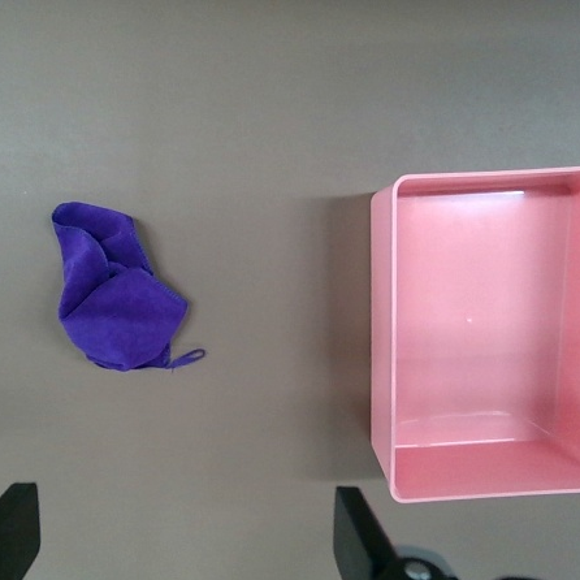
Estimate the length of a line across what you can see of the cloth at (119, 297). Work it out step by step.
Actual span ≈ 18.6 cm
Endpoints: (89, 204), (142, 369)
Apparent span = sqrt((142 - 89)^2 + (369 - 204)^2) = 173 px
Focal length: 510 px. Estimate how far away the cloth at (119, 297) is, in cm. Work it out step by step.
Depth = focal length * actual span / apparent span = 510 * 18.6 / 173 = 54.8 cm
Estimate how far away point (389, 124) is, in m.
0.53
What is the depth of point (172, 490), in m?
0.61
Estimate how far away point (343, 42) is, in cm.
51.8
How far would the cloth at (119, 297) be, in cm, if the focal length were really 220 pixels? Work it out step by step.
Depth = focal length * actual span / apparent span = 220 * 18.6 / 173 = 23.7 cm
